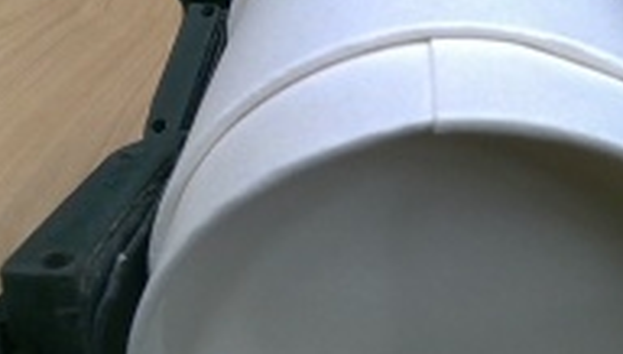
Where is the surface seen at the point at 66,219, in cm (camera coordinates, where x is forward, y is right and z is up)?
(7.8, -2.6, -0.4)

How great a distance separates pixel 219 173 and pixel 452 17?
27mm

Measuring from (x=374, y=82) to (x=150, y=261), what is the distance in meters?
0.032

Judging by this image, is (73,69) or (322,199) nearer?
(322,199)

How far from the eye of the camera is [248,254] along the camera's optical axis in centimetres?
6.9

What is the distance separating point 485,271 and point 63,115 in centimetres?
33.0

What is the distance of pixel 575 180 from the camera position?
0.064 meters

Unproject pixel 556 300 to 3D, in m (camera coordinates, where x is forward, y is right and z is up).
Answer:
(0.069, 0.024, -0.012)

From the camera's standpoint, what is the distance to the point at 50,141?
0.350 m

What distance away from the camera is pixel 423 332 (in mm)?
72

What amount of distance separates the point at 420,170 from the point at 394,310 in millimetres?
15

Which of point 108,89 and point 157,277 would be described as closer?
point 157,277

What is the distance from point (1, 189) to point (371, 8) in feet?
0.957

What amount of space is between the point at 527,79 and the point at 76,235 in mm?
48

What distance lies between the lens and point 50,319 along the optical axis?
71mm

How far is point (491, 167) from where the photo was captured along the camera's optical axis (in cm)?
6.4

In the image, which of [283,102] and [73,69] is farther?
[73,69]

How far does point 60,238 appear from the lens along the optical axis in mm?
75

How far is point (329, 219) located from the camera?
6.7 centimetres

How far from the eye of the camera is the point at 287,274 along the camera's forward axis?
0.070 metres

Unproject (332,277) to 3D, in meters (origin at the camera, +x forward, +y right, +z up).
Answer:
(0.070, 0.002, -0.010)
